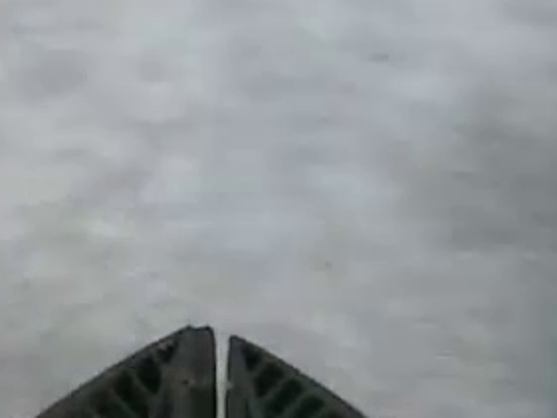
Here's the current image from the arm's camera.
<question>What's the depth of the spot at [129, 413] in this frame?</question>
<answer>11.3 cm</answer>
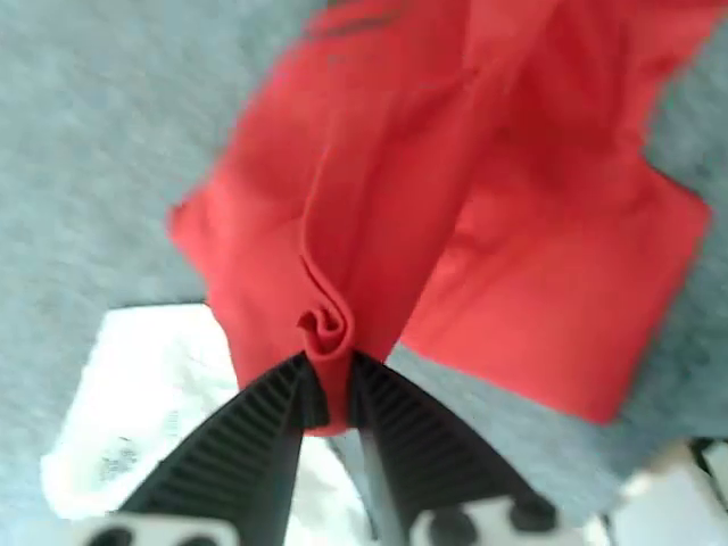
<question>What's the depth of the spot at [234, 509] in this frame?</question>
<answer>8.1 cm</answer>
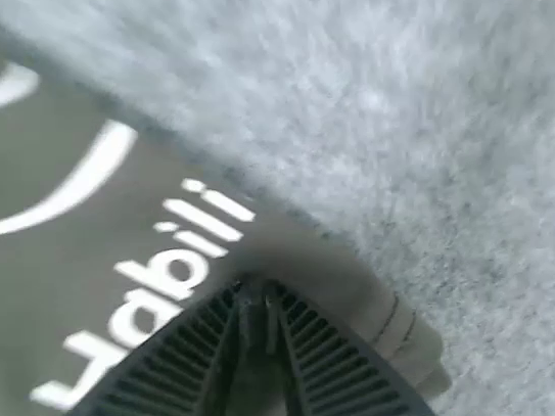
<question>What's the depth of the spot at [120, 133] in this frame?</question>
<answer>11.1 cm</answer>
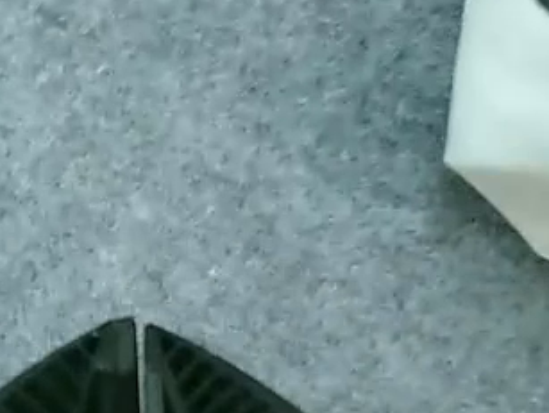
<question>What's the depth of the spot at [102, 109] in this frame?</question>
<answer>19.8 cm</answer>
